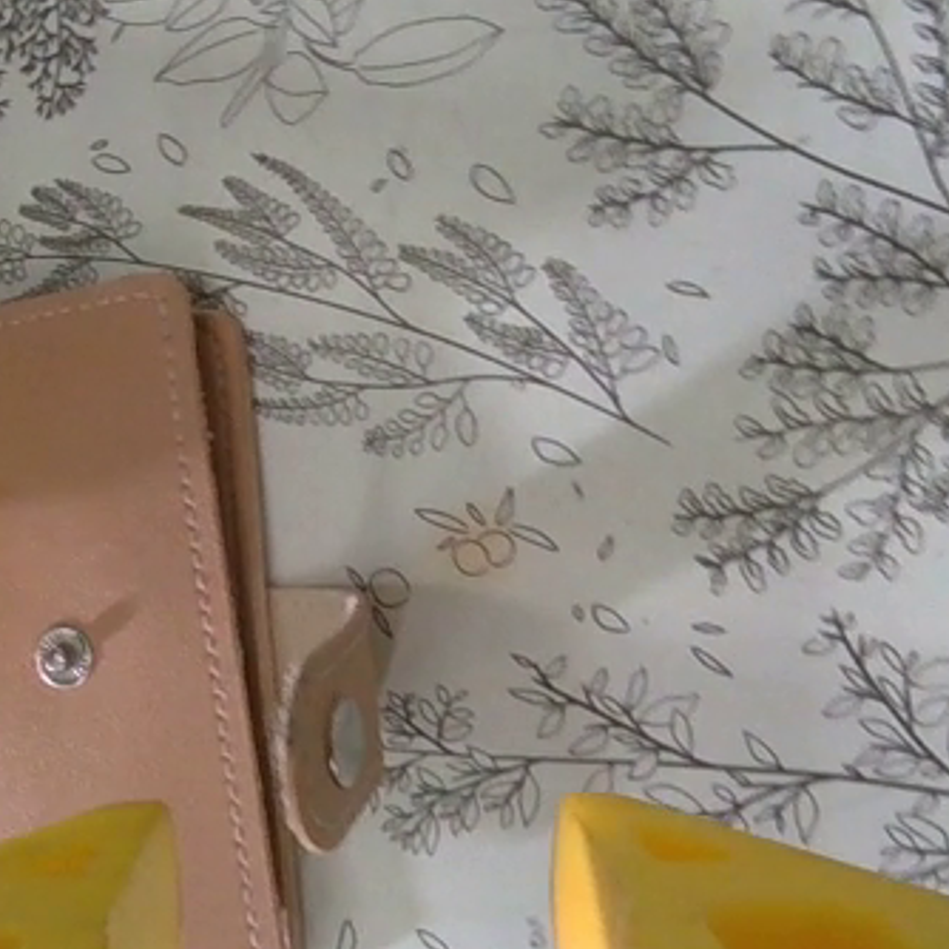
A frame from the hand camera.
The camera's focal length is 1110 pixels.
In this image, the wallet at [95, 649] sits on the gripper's left.
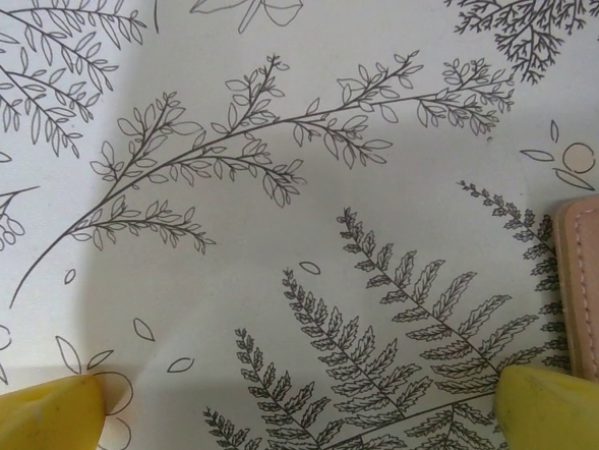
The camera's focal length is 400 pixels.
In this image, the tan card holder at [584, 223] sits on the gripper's right.
